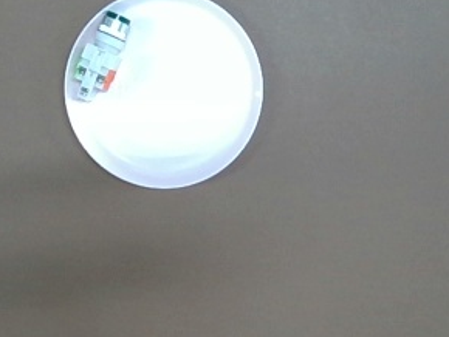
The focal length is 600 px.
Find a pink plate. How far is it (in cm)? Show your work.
Location: (195, 130)
Edges: (64, 89), (263, 89)
Size in pixels = 263 - 64 = 199 px
Real size ≈ 18.6 cm
Depth = focal length * real size / size in pixels = 600 * 18.6 / 199 = 56.1 cm
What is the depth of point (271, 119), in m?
0.577
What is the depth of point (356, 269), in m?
0.597
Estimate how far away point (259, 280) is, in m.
0.599
